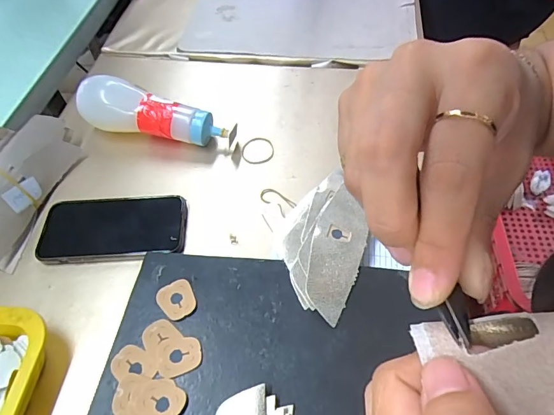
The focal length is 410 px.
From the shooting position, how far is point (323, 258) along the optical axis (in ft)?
1.333

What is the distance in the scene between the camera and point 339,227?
0.429 meters

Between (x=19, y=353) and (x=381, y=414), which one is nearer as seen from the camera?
(x=381, y=414)

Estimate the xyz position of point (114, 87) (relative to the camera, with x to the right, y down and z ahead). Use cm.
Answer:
(-21.3, -15.7, 53.3)

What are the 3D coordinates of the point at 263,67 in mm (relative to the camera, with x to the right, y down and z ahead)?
(-21, -220, 640)

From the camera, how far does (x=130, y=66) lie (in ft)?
2.187

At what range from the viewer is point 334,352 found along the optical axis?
36.1cm

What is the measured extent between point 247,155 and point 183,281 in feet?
0.652

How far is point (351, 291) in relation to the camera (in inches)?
15.45

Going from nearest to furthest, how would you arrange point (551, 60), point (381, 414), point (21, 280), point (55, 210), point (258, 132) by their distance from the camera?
point (381, 414) < point (551, 60) < point (21, 280) < point (55, 210) < point (258, 132)

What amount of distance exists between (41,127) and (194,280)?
0.941 feet

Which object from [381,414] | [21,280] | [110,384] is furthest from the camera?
[21,280]

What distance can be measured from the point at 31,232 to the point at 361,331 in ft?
1.283

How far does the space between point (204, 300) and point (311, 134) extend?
0.272 meters

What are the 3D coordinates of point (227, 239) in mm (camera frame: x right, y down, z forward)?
(-56, 36, 461)

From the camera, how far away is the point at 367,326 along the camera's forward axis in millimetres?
372

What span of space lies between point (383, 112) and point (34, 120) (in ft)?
1.649

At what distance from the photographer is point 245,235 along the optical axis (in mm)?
463

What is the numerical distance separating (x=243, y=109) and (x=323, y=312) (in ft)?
1.078

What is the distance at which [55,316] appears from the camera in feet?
1.370

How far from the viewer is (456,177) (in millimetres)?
127

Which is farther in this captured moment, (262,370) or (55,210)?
(55,210)

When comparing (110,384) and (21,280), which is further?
(21,280)
